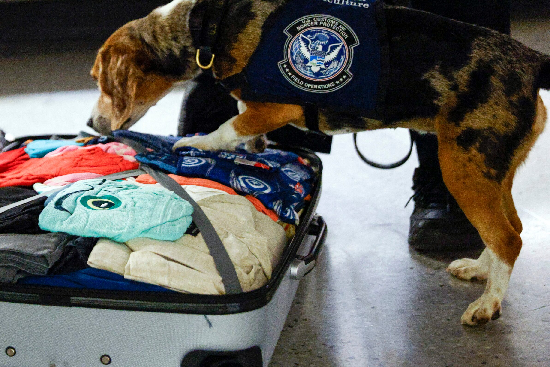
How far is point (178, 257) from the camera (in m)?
3.162
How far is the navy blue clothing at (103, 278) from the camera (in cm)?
314.6
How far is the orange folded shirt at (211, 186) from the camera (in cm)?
330.9
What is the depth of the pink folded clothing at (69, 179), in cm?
332.9
